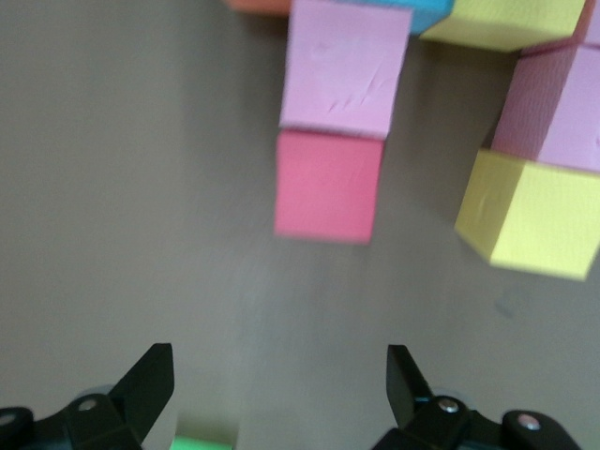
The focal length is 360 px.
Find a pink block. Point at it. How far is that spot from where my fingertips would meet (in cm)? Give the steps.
Where the fingertips would meet: pixel (280, 366), depth ~ 16.4 cm
Pink block: pixel (347, 47), depth ~ 18.2 cm
Ahead = object depth - fingertip depth = 18.2 - 16.4 = 1.8 cm
Right of the fingertips ~ 3.3 cm
Down from the fingertips ~ -15.4 cm
Distance = sqrt(ahead**2 + right**2 + down**2) = sqrt(1.8**2 + 3.3**2 + (-15.4)**2) = 15.9 cm
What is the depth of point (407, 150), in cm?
25.6
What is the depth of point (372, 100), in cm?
19.0
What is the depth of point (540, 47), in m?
0.21
